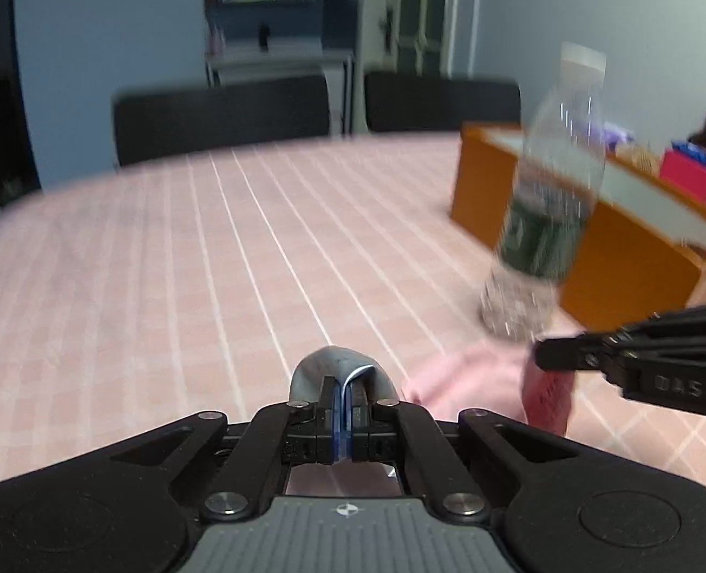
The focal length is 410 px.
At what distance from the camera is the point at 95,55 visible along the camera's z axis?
4.382ft

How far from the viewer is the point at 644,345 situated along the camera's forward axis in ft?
0.438

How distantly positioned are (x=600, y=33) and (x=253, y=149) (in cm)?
92.8

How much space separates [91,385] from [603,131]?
414mm

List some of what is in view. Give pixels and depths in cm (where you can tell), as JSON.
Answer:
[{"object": "checked pink tablecloth", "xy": [171, 275], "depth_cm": 37.5}, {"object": "soft pink cloth", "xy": [475, 388]}]

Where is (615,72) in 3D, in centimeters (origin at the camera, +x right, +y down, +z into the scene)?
(67.0, -54.6, 76.6)

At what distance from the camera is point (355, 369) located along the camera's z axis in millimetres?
132

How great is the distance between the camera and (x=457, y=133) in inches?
35.31

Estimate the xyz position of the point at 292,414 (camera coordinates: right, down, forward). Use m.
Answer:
(-0.017, 0.035, 0.107)

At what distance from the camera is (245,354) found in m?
0.297

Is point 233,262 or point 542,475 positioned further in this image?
point 233,262

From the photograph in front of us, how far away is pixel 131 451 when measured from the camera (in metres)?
0.075

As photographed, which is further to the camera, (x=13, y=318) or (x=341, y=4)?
(x=341, y=4)

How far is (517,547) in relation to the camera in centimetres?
4.7

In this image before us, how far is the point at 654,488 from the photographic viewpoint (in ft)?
0.169

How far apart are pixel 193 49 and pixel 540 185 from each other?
6.124 feet

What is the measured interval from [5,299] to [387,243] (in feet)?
1.443

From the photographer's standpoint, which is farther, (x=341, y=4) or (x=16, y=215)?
(x=341, y=4)
